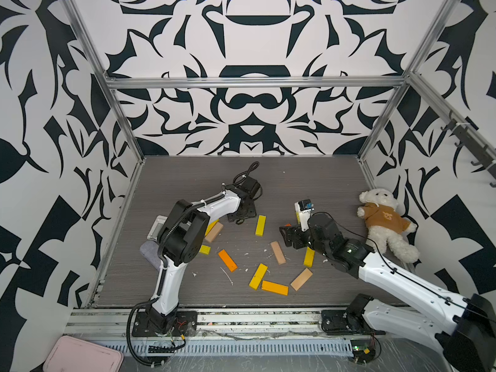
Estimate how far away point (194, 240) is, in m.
0.535
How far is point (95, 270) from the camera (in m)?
0.908
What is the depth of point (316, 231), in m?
0.611
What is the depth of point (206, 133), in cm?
116.3
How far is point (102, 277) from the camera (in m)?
0.877
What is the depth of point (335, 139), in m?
1.200
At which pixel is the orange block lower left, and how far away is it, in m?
(223, 254), 0.896 m
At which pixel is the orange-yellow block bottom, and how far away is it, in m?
(279, 288), 0.819 m
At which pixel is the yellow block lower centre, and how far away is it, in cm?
(262, 269), 86.3 cm
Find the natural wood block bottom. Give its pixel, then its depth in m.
(298, 283), 0.829 m
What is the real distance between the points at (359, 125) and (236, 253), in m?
0.840
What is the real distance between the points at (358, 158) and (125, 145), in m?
1.212
